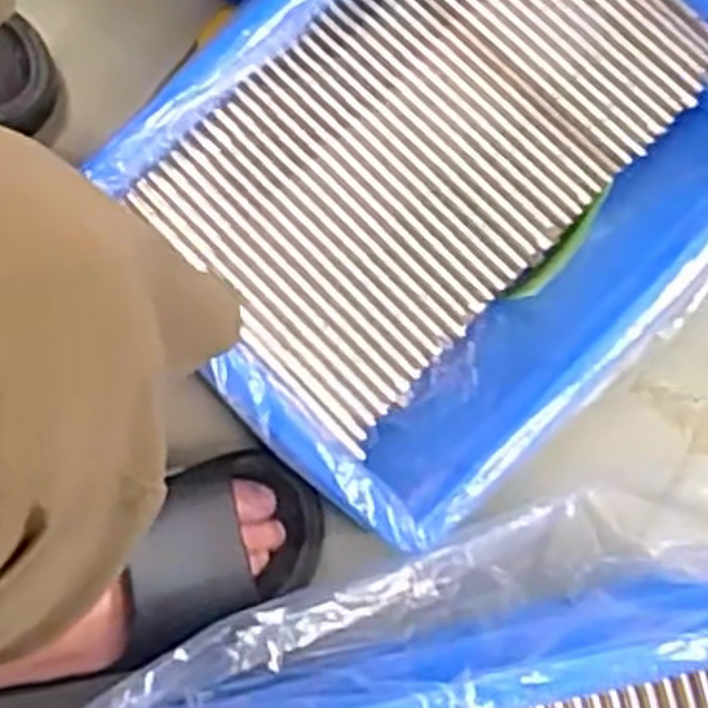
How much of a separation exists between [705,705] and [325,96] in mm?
420

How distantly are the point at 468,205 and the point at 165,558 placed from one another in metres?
0.291

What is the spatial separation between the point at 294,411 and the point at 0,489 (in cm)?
34.9

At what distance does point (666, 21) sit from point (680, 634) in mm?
394

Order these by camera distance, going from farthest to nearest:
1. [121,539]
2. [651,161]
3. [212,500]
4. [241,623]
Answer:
[651,161] → [212,500] → [241,623] → [121,539]

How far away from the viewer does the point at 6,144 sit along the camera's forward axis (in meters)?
0.325

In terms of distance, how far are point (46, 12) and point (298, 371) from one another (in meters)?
0.325

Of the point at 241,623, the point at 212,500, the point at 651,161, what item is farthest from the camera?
the point at 651,161

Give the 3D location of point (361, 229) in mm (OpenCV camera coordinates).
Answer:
(5, -82, 711)

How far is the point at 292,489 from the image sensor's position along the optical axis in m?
0.694

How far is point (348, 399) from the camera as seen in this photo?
693 mm

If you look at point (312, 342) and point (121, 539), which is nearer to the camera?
point (121, 539)

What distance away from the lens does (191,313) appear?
430mm

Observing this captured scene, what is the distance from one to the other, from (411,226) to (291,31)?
150 mm

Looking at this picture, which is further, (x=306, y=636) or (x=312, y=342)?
(x=312, y=342)

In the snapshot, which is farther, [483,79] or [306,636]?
[483,79]

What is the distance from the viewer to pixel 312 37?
2.323 ft

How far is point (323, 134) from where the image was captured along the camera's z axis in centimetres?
70.9

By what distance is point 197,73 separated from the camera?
2.135ft

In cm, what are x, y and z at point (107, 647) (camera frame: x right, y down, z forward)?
(-14.4, 17.0, 64.7)

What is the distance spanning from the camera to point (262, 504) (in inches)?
26.92

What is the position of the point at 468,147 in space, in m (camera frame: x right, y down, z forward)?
(0.075, -0.136, 0.715)

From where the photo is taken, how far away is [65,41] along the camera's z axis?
2.518 feet
